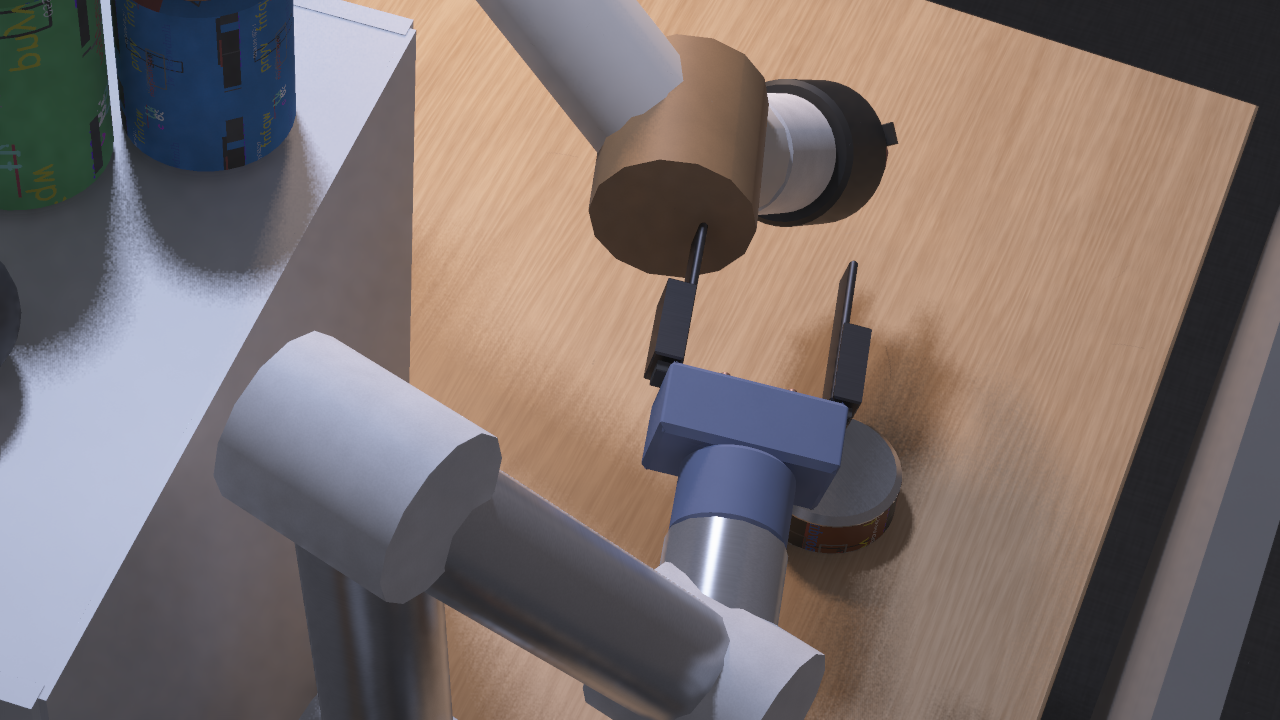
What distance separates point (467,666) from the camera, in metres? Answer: 1.52
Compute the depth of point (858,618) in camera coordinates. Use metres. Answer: 1.56
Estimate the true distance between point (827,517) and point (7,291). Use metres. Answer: 0.59
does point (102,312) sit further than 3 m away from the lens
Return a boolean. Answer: False
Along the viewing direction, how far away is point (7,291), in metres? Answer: 1.12
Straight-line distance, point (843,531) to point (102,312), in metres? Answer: 0.54
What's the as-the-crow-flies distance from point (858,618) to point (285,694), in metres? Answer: 0.34
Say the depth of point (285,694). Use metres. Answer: 1.43
